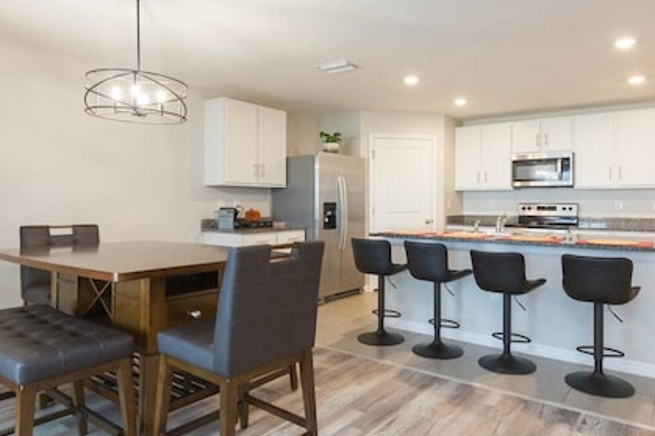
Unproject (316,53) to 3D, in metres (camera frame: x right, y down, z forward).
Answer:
(-0.08, -1.33, 3.64)

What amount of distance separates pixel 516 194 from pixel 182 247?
4.65 metres

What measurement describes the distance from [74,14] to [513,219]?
520cm

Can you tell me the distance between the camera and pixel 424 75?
13.6ft

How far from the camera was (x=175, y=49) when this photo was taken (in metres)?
3.63

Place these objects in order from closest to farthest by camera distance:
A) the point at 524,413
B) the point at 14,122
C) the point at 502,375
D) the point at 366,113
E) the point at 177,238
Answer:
the point at 524,413 < the point at 502,375 < the point at 14,122 < the point at 177,238 < the point at 366,113

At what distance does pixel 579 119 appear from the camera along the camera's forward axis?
16.9 ft

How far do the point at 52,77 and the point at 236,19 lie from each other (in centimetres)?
186

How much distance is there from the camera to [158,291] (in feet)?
7.19

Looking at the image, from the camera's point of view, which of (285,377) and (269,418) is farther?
(285,377)

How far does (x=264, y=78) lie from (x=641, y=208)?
4508 millimetres

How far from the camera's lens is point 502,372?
3066 millimetres

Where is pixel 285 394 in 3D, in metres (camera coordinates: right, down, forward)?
(-0.25, 1.09, 2.91)

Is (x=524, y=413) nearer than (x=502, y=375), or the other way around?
(x=524, y=413)

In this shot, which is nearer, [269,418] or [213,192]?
[269,418]

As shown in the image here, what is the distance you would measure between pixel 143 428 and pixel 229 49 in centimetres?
268

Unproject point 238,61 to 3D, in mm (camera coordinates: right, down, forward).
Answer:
(-744, -1340, 3916)

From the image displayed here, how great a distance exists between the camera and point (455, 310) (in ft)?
12.6

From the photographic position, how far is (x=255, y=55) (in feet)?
12.2

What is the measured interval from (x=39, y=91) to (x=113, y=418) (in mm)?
2641

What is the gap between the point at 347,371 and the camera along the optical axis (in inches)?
127

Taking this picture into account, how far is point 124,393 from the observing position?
80.4 inches

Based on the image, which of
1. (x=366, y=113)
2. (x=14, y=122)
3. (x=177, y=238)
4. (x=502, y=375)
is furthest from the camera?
(x=366, y=113)
